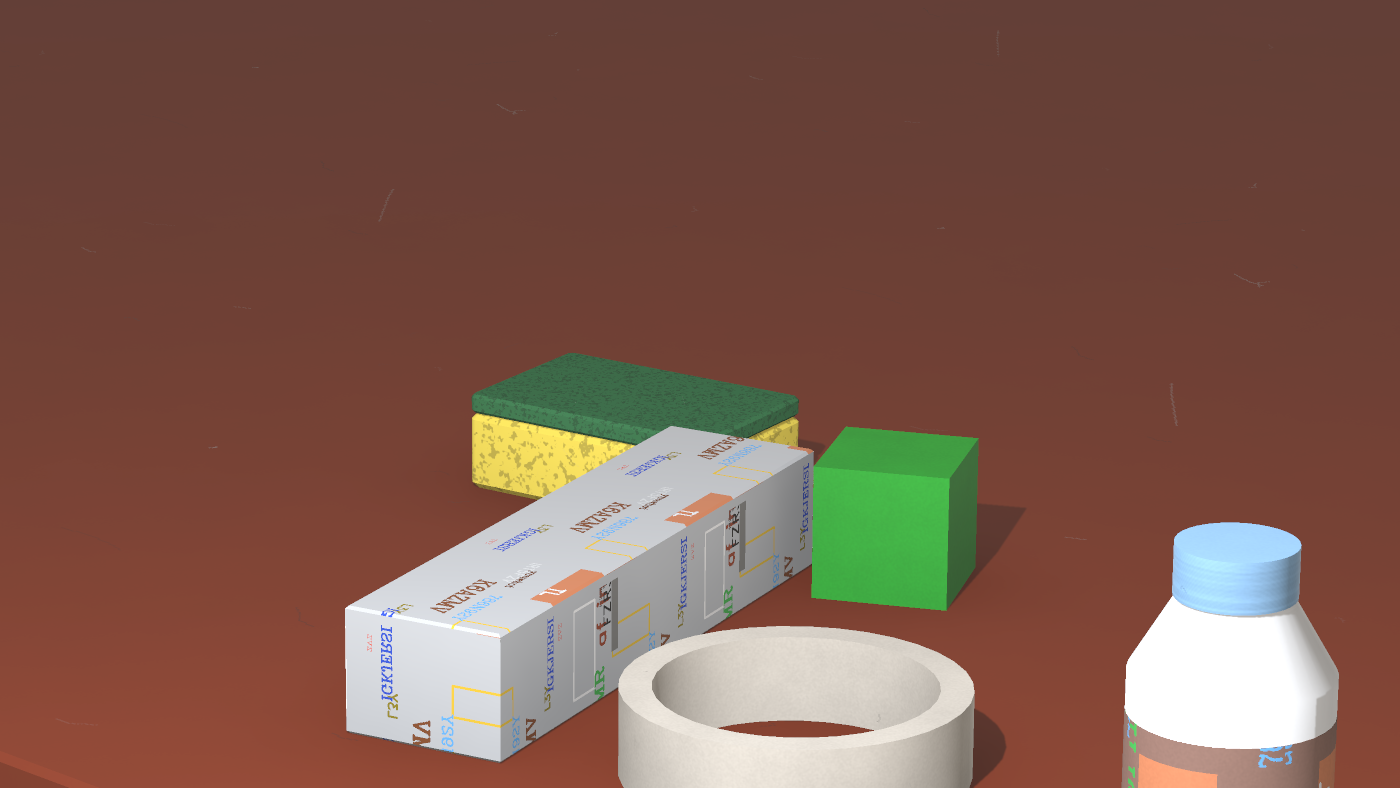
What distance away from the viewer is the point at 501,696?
136.2cm

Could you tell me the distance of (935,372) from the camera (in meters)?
1.71

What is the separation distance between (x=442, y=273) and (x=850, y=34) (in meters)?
0.41

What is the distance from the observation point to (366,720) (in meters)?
1.38

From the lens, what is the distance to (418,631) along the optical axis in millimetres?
1369

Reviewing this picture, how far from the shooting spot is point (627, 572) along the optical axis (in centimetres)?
141.7

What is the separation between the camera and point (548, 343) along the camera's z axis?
5.715 ft

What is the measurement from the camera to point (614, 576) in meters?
1.41

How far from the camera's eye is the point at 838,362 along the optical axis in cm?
172.3

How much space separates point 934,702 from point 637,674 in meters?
0.08

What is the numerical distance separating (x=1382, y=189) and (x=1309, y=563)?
0.44m

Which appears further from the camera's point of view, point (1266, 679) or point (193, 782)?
point (193, 782)

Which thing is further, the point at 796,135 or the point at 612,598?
the point at 796,135

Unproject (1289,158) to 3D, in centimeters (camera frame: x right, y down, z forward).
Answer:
(22.7, -9.1, 198.9)

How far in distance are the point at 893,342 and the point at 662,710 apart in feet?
1.40

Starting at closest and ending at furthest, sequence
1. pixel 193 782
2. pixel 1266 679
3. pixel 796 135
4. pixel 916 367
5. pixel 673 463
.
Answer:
pixel 1266 679
pixel 193 782
pixel 673 463
pixel 916 367
pixel 796 135

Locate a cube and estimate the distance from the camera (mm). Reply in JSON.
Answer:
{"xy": [894, 518], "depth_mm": 1483}

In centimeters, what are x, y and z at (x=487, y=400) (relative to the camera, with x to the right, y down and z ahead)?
(-6.5, 0.2, 158.0)
